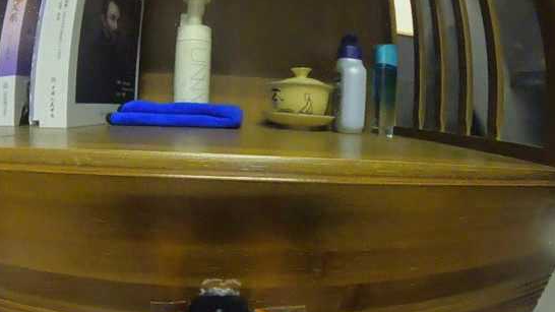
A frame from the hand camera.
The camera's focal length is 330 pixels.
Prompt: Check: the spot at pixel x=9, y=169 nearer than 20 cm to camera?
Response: Yes.

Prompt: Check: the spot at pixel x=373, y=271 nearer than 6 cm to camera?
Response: No.

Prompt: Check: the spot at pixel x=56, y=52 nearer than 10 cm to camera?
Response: No.

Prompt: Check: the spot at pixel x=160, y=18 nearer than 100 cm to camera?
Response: Yes.

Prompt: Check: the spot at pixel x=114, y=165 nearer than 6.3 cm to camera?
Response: No.

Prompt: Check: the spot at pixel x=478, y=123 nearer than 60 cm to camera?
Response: Yes.

